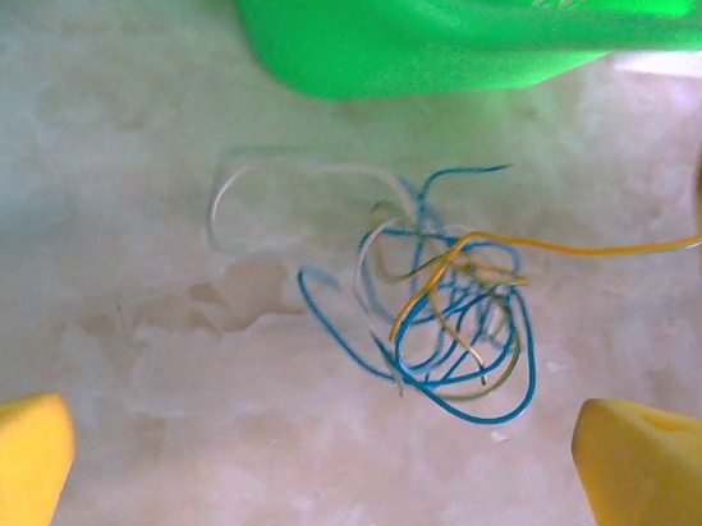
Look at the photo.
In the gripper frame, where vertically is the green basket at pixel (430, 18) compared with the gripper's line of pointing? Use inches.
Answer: 2.6 inches up
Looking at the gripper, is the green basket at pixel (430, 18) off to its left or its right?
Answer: right
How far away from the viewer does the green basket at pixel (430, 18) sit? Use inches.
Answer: about 5.4 inches
